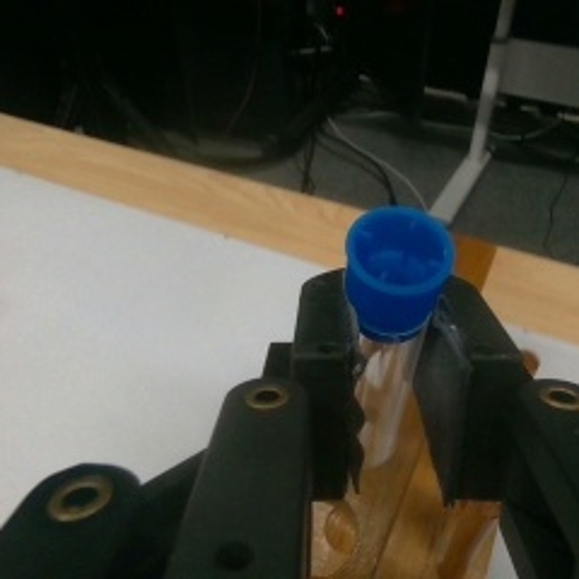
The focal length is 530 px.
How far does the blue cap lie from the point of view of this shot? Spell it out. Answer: seven centimetres
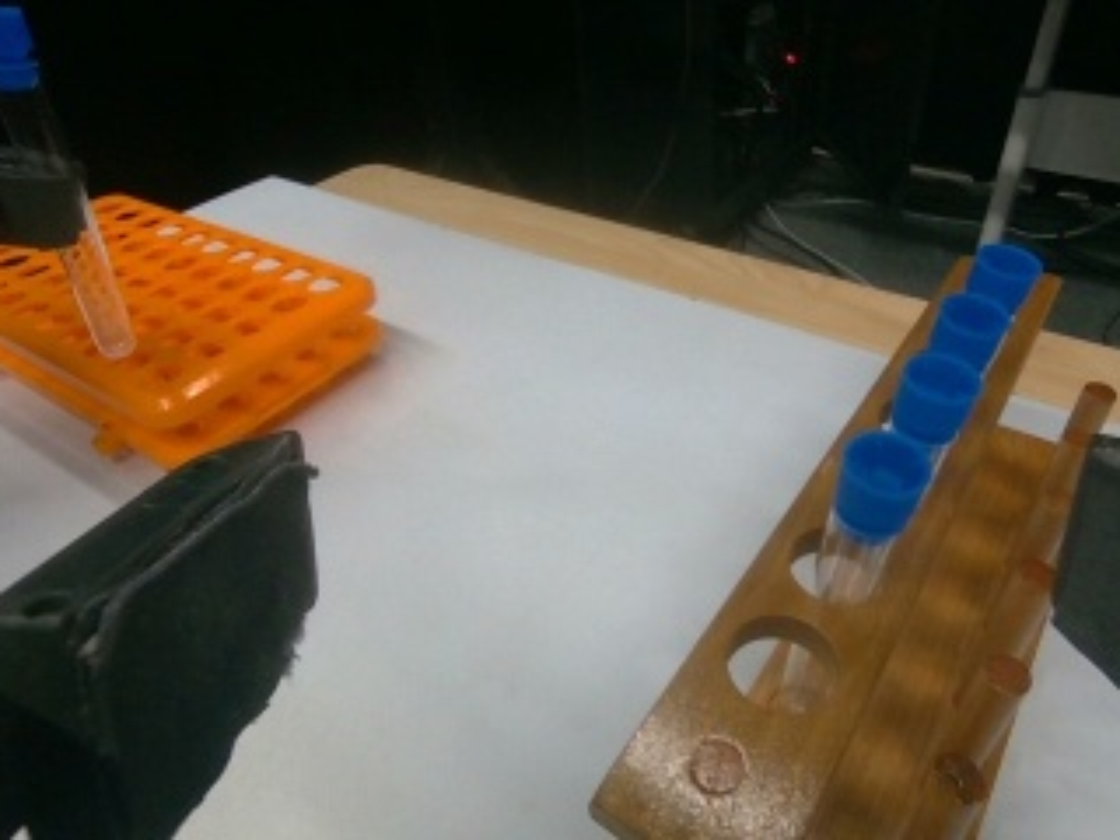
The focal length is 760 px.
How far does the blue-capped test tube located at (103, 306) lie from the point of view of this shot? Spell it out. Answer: twenty-eight centimetres
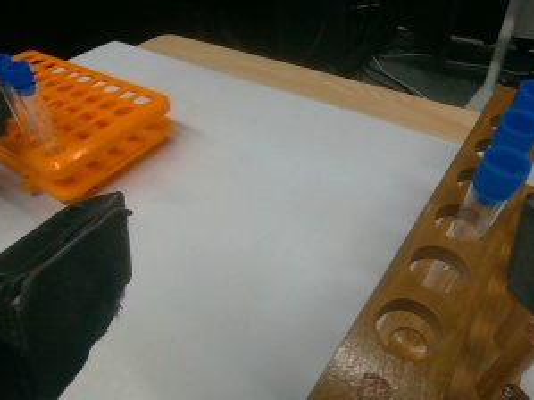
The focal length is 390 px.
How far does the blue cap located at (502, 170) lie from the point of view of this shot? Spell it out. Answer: fourteen centimetres
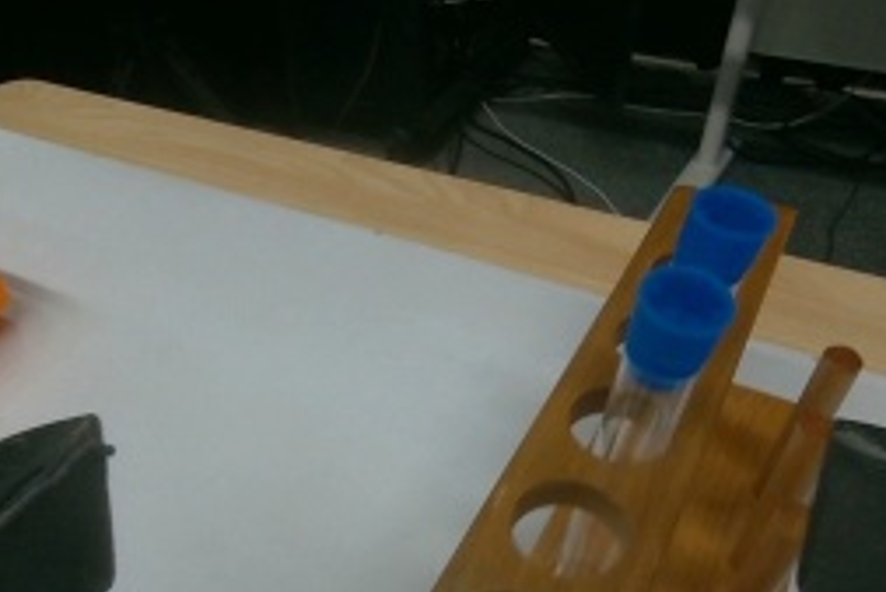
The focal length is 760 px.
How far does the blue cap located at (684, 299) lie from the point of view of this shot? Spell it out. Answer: thirteen centimetres
